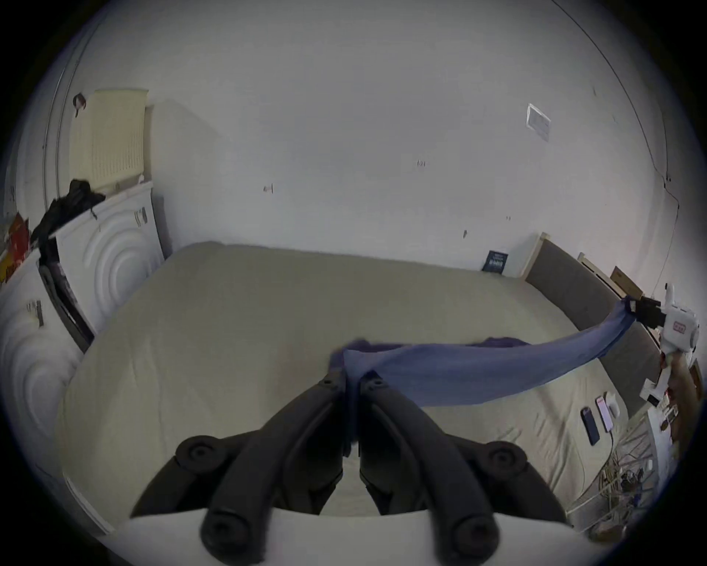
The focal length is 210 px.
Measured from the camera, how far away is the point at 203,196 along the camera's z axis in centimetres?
76.9

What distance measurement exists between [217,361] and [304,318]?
0.256 metres

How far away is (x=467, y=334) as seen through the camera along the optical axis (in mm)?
598

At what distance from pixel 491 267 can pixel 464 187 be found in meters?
0.550

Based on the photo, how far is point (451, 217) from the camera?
3.047 ft

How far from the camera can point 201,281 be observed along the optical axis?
60.6cm

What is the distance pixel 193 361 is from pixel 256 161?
0.783m

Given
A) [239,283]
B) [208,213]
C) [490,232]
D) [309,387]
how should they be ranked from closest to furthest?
1. [309,387]
2. [239,283]
3. [208,213]
4. [490,232]

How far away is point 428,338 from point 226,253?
0.852 m

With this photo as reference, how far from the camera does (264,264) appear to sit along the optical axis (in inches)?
30.12

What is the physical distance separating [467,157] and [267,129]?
2.903ft

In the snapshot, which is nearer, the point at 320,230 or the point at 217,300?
the point at 217,300

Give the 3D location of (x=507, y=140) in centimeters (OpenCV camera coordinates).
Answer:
(77.1, -72.1, 69.1)

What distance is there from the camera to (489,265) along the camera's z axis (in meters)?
1.104

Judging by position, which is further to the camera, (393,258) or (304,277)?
(393,258)

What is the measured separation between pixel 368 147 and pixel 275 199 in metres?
0.451

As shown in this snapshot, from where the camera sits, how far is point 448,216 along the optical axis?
92.8cm

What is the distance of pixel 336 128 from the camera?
683mm

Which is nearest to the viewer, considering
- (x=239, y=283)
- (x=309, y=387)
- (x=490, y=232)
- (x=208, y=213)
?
(x=309, y=387)

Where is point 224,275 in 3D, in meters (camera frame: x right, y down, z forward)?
(-0.465, -0.030, 0.658)

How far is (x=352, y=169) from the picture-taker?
78.7 centimetres

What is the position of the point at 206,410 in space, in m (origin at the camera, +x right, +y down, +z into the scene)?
(-0.285, 0.244, 0.287)
